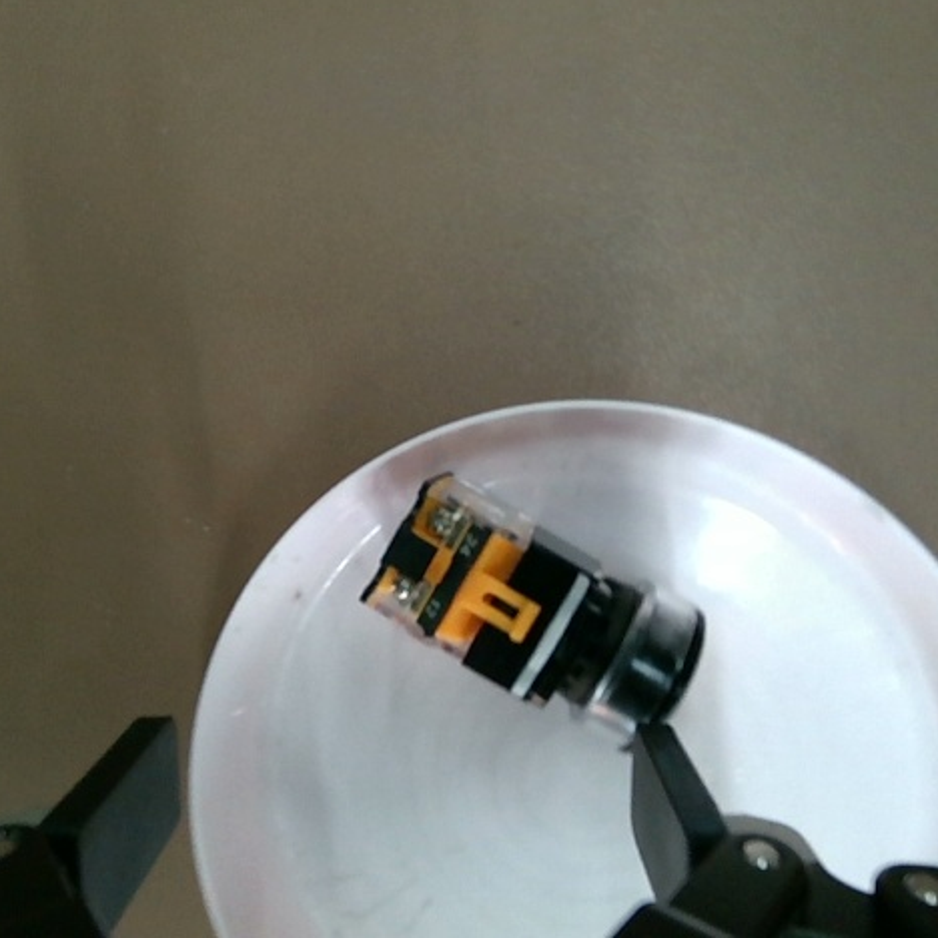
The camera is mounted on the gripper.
Would the gripper have to move left or right to meet the component at (x=474, y=578)?
Right.
Across and up/down, how far is the white plate at (x=381, y=796) from where the TCP is pointing (inches)?
Left 0.4 inches, then down 1.0 inches.
Forward distance along the gripper's axis, fingertips to the white plate at (x=381, y=796) (inches)?
~0.9 inches.
What up/down adjustment of the end effector, in its own frame, centers it on the component at (x=474, y=578) (inches)?
Up 1.5 inches.
